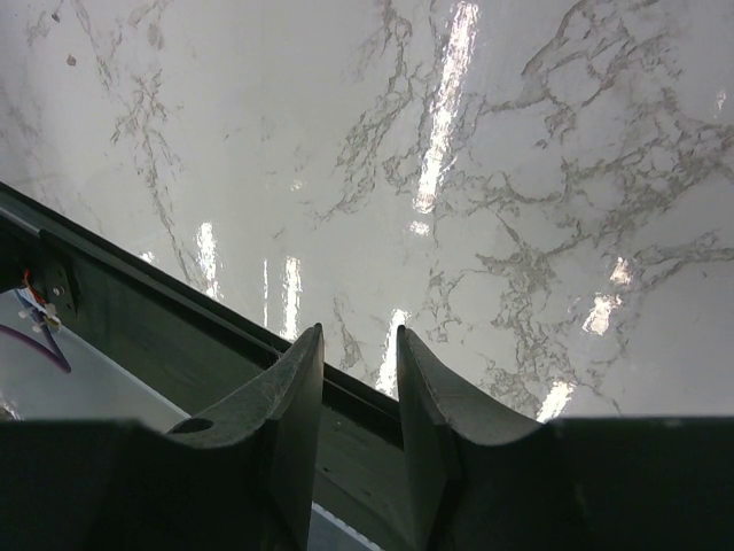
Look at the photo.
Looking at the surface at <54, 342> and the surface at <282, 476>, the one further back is the surface at <54, 342>.
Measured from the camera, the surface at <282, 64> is 21.4 centimeters away.
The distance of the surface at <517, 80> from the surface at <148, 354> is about 38.8 centimeters.
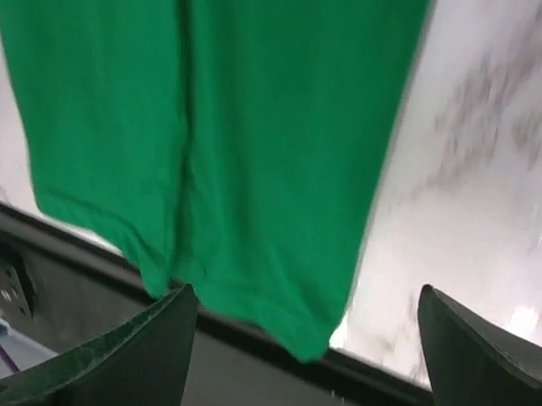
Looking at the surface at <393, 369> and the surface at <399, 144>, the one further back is the surface at <393, 369>.
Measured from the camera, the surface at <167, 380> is 11.9 centimeters away.
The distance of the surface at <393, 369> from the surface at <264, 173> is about 11.9 centimeters.
